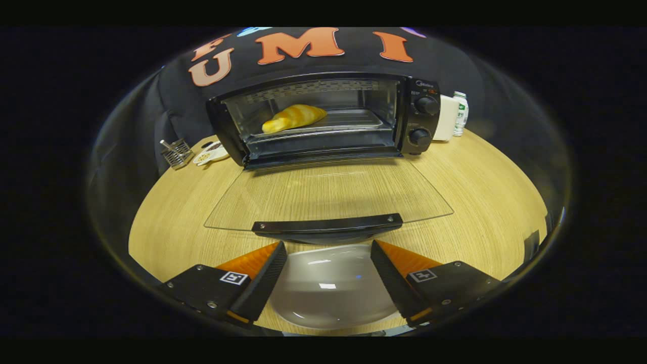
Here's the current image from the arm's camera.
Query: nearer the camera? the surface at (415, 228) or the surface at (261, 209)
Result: The surface at (415, 228).
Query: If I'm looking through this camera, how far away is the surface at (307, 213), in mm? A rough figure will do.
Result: 214 mm.
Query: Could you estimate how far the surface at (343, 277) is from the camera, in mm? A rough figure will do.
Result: 139 mm.
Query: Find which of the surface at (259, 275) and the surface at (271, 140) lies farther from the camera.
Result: The surface at (271, 140).
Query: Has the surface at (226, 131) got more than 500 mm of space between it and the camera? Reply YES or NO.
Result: NO.
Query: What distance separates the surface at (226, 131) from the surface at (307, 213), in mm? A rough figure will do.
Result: 196 mm.
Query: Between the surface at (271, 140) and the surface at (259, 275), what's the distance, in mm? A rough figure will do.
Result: 240 mm.
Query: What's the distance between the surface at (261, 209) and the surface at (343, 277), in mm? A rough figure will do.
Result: 158 mm.
